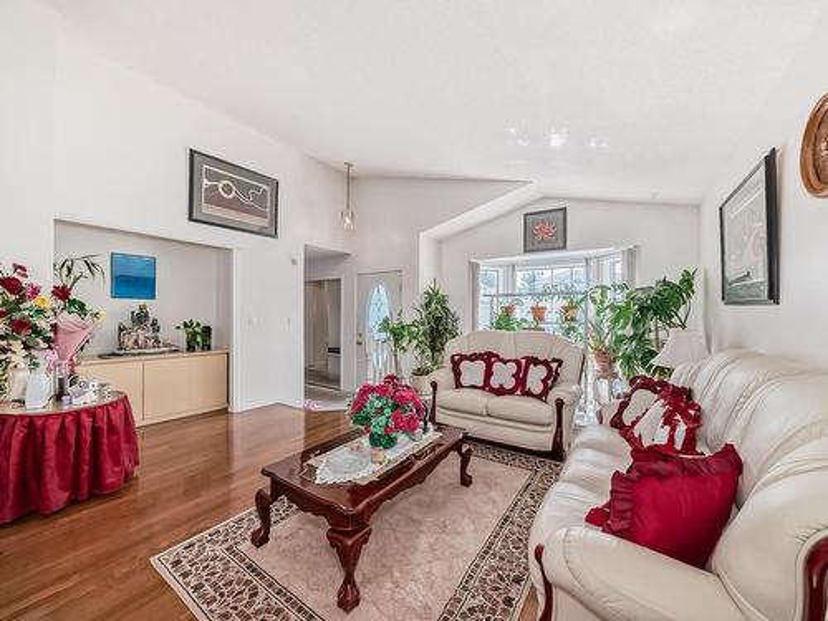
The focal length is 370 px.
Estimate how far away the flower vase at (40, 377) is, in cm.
222.7
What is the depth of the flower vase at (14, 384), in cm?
240.4
